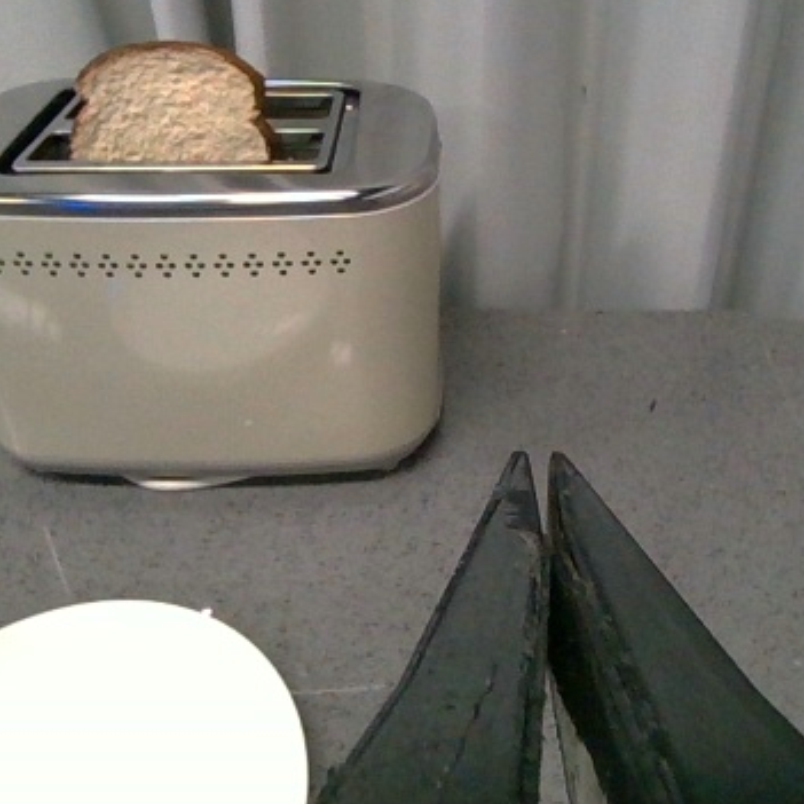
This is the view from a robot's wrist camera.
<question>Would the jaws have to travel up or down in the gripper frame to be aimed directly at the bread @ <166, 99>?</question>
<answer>It's down.</answer>
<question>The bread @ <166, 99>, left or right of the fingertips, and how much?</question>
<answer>Around 142 millimeters to the left.</answer>
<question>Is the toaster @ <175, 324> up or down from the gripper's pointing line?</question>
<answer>You'd move down.</answer>
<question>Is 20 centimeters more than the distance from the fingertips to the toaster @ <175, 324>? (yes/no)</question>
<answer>no</answer>
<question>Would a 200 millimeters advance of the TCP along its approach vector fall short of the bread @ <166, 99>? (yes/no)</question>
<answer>yes</answer>
